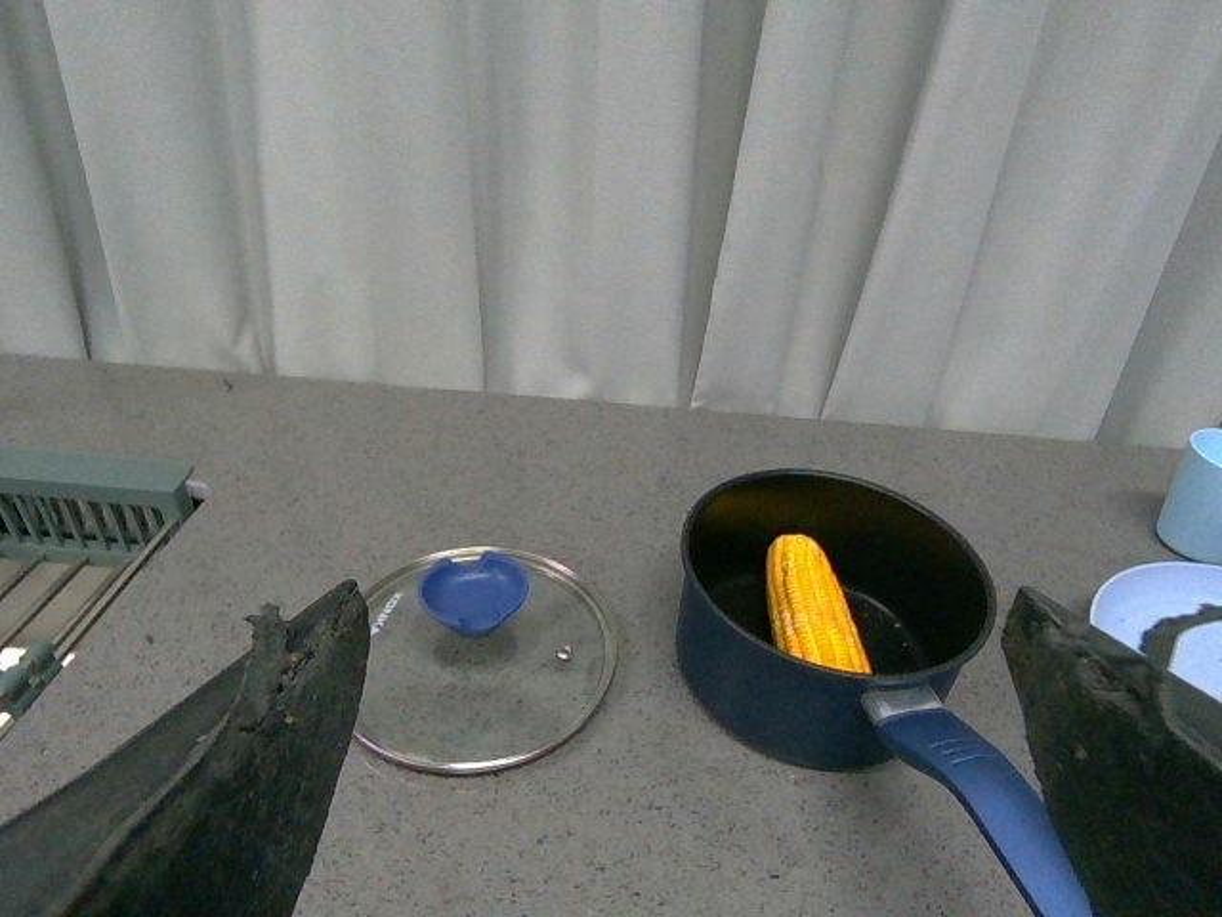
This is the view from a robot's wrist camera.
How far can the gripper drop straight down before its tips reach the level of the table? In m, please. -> ~0.284 metres
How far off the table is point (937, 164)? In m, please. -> ~0.240 metres
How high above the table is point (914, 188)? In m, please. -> ~0.221 metres
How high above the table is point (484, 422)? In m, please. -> ~0.000 metres
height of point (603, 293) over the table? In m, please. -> ~0.111 metres
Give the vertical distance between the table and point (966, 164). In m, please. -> ~0.241 metres
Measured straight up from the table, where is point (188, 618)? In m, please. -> ~0.000 metres
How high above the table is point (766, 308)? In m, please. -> ~0.111 metres
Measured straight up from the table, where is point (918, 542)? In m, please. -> ~0.068 metres
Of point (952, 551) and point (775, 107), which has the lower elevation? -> point (952, 551)
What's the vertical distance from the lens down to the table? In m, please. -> ~0.355 metres
